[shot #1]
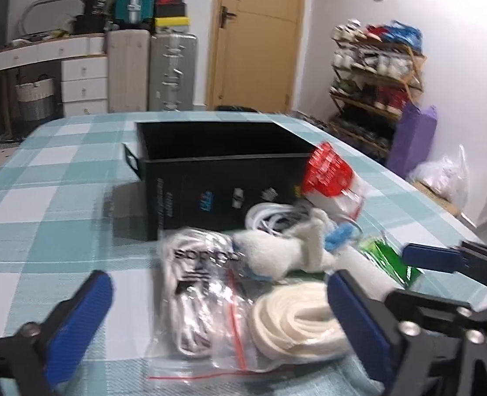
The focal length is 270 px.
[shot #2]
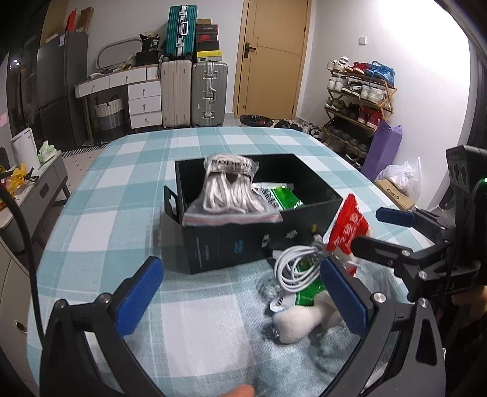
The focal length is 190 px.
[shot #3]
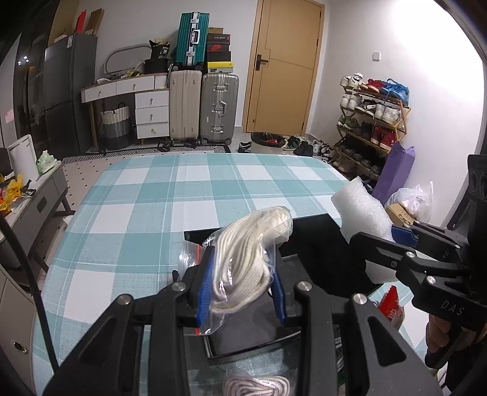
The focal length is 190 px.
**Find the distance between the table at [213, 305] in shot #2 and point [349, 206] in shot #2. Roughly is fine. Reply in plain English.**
About 16 centimeters.

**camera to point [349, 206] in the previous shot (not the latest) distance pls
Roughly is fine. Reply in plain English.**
Estimated at 16 centimeters.

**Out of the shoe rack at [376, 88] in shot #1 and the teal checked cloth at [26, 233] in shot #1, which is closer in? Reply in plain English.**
The teal checked cloth, I think.

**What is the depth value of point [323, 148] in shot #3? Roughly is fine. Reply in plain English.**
Around 188 centimeters.

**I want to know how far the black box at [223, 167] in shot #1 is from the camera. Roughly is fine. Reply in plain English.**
Close to 21 centimeters.

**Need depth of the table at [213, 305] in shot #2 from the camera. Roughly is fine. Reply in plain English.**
Its depth is about 16 centimeters.

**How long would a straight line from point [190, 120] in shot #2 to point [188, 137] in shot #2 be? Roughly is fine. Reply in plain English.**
About 149 centimeters apart.

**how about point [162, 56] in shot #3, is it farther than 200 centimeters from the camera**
nope

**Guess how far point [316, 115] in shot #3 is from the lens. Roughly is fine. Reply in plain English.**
Roughly 224 centimeters from the viewpoint.

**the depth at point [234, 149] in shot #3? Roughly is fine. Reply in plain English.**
Estimated at 179 centimeters.

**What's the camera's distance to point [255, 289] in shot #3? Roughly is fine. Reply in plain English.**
Looks like 9 centimeters.

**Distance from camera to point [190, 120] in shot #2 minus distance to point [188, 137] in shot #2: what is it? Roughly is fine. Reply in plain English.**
The gap is 128 centimeters.

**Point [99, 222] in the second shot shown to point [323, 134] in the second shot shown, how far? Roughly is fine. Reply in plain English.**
210 centimeters or so.

